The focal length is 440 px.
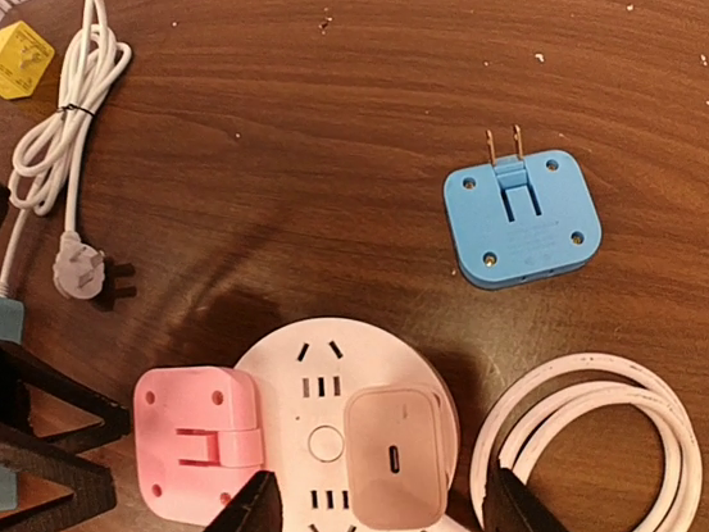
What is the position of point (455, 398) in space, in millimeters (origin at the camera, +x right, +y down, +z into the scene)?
(43, 57, 178)

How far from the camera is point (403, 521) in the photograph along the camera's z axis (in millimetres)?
106

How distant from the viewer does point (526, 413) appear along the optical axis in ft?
0.553

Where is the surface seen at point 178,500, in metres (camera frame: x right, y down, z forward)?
(-0.072, 0.095, 0.149)

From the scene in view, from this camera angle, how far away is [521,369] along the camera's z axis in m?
0.175

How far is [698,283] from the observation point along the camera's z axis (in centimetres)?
16.1

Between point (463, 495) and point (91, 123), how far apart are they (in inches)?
14.03

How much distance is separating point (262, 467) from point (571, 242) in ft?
0.516

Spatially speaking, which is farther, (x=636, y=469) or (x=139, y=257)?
(x=139, y=257)

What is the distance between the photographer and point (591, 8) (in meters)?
0.214

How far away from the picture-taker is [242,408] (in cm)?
15.6

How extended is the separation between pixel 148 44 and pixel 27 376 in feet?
0.898

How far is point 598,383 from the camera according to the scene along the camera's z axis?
0.161 meters

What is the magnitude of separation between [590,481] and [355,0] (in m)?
0.310

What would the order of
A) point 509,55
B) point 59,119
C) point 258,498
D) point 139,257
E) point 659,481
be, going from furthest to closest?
point 59,119, point 139,257, point 509,55, point 659,481, point 258,498

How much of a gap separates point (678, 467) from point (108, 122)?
41.3 cm

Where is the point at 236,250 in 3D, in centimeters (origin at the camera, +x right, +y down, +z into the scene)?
(-6.2, -0.8, 22.4)

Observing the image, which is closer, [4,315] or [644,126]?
[644,126]

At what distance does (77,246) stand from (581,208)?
0.274m

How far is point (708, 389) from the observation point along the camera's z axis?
0.148 metres

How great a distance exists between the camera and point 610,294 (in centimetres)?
17.3

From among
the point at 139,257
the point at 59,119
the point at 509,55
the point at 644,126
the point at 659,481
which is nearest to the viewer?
the point at 659,481

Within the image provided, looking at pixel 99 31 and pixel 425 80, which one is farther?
pixel 99 31
